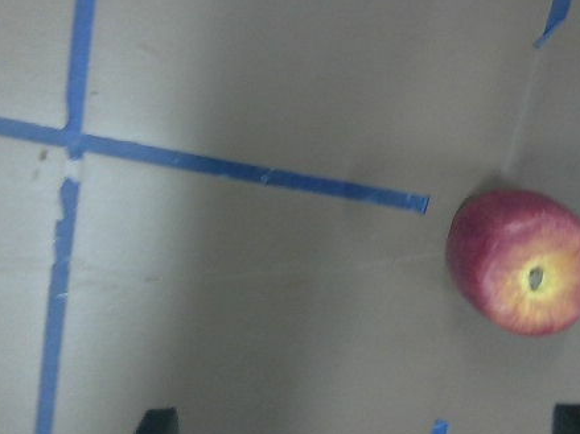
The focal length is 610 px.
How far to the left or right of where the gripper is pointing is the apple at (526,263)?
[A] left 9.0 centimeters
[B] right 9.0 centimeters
B
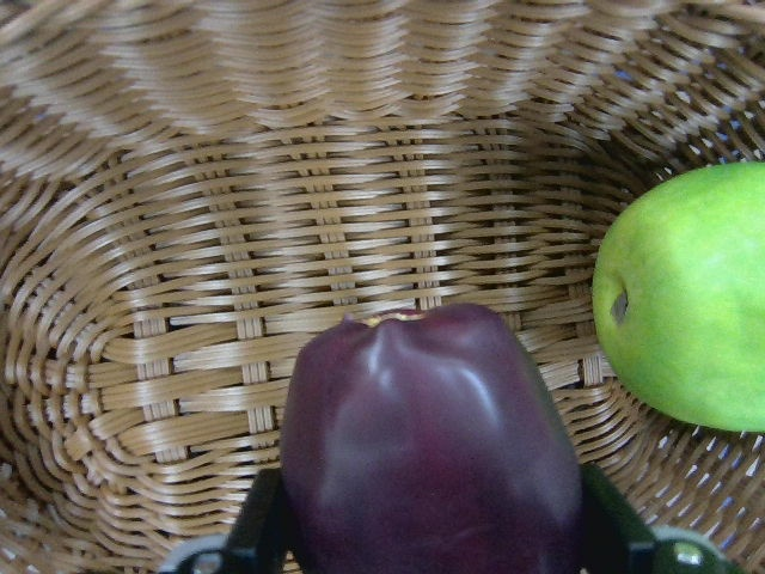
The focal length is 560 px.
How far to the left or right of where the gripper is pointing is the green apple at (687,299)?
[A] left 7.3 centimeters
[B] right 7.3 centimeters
B
